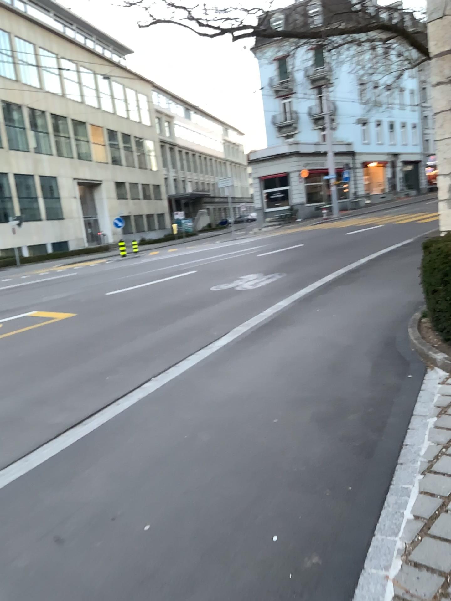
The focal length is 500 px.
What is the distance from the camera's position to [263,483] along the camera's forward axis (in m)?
2.76

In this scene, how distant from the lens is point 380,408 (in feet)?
11.3

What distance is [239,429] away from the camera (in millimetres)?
3502

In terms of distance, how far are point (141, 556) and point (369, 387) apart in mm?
2190

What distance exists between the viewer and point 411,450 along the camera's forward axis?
2830 millimetres

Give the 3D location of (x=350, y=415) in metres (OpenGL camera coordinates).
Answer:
(0.85, -0.83, -3.41)

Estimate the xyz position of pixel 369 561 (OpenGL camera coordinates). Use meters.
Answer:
(0.59, -1.09, -2.05)

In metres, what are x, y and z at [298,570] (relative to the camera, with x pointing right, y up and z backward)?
(0.30, -1.13, -2.06)

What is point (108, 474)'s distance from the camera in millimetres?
3209

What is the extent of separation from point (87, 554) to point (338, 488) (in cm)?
128

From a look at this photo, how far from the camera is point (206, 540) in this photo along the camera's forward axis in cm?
236

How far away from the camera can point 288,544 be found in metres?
2.22

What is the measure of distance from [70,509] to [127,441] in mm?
847

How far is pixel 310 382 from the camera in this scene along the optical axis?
4168 millimetres

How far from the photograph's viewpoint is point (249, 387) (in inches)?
170

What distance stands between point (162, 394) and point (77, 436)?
2.87 feet
